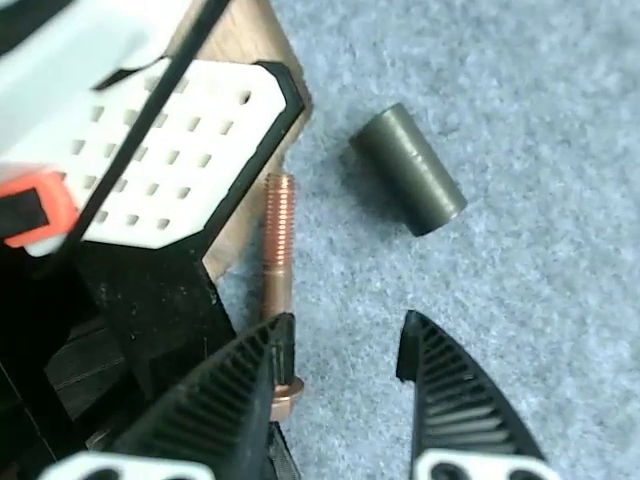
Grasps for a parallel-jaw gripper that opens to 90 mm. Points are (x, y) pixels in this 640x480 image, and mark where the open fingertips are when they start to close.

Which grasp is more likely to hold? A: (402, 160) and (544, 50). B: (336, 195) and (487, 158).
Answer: B

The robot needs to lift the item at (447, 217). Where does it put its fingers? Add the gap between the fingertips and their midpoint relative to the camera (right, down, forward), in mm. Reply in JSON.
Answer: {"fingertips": [[350, 211], [467, 127]], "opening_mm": 41, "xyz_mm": [22, -20, 131]}

